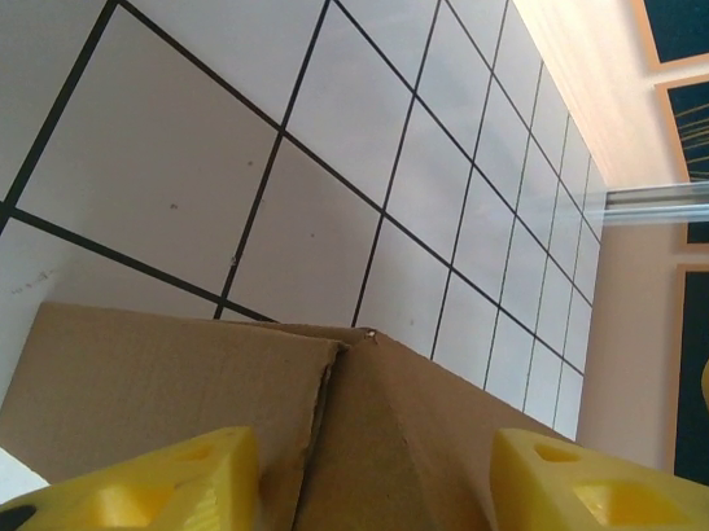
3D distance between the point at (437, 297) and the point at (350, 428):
322 mm
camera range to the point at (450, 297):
423 mm
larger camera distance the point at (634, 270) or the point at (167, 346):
the point at (634, 270)
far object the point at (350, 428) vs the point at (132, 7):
the point at (132, 7)
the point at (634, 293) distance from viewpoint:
742 mm
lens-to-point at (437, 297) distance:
409 mm
